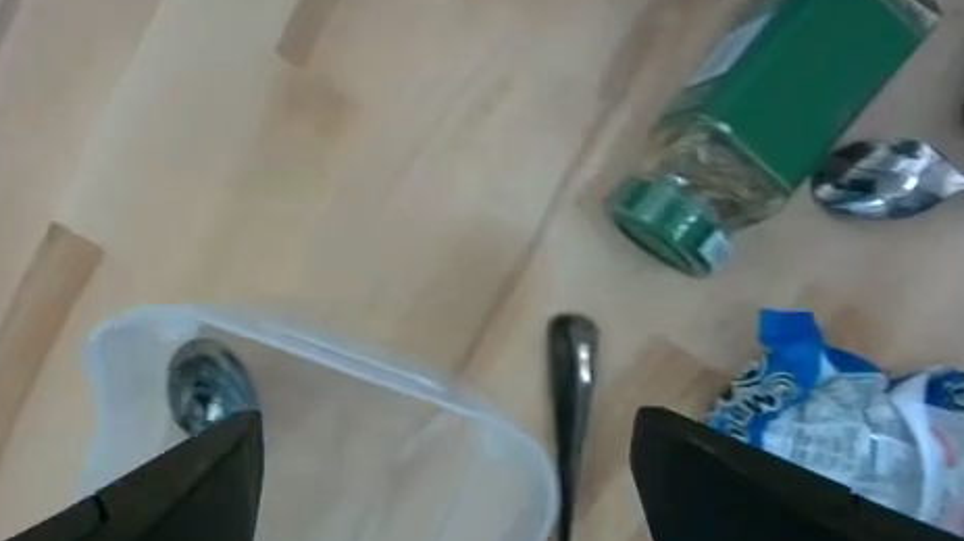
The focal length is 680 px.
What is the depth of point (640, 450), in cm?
10.5
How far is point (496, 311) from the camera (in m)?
0.262
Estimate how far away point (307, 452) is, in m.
0.272
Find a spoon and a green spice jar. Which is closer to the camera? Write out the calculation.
Spoon: pixel (883, 177), depth ~ 24.2 cm
Green spice jar: pixel (819, 42), depth ~ 20.6 cm
Compare the depths: 20.6 < 24.2
Closer to the camera: green spice jar
